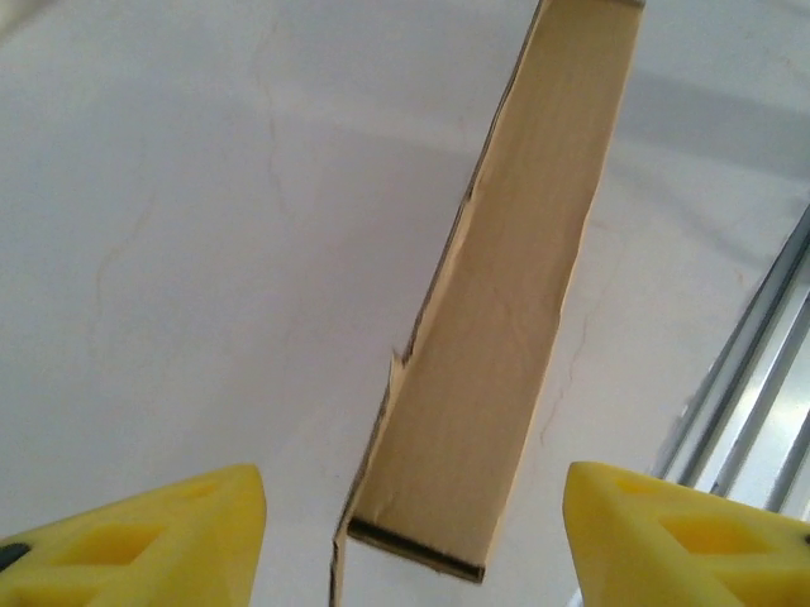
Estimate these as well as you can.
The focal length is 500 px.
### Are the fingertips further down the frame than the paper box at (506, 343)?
Yes.

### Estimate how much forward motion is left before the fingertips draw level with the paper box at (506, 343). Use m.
About 0.095 m.

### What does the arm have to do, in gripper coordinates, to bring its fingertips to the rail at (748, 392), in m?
0.227 m right, 0.126 m down, 0.204 m forward.

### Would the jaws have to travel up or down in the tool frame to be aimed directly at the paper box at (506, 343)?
Down.

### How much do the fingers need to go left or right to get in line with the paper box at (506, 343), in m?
0.036 m right.

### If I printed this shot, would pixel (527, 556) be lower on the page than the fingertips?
Yes.

